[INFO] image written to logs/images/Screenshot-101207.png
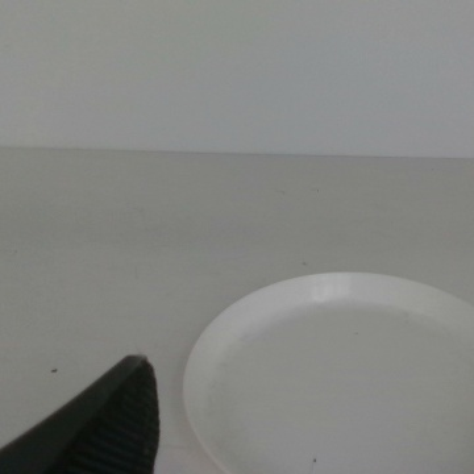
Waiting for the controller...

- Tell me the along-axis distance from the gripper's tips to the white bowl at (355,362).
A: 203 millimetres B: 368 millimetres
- A: 203 millimetres
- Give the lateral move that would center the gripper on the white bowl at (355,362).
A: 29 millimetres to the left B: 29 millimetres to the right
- B: 29 millimetres to the right
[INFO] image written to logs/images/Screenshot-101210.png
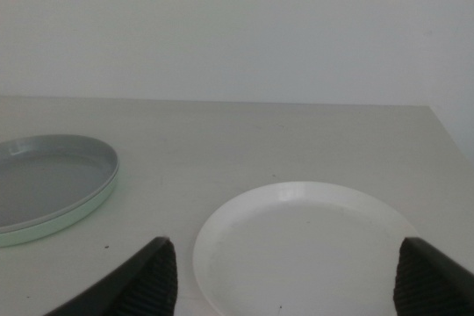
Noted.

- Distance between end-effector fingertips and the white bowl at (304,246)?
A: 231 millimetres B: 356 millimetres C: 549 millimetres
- A: 231 millimetres
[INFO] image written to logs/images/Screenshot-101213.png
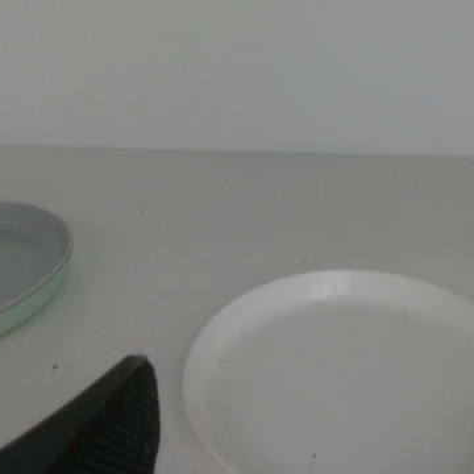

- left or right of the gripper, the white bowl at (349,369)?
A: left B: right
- B: right
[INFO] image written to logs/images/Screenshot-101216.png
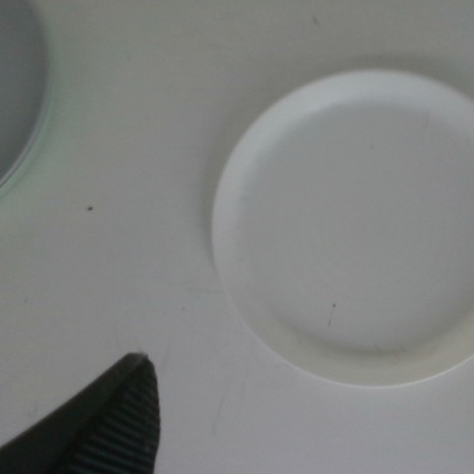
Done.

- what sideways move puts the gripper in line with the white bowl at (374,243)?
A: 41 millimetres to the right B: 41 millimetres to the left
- A: 41 millimetres to the right
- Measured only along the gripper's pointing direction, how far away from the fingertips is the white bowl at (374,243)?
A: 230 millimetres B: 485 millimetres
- A: 230 millimetres
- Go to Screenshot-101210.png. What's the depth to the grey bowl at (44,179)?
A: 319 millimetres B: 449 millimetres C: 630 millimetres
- B: 449 millimetres
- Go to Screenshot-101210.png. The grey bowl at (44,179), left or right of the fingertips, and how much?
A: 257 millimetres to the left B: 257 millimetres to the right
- A: 257 millimetres to the left
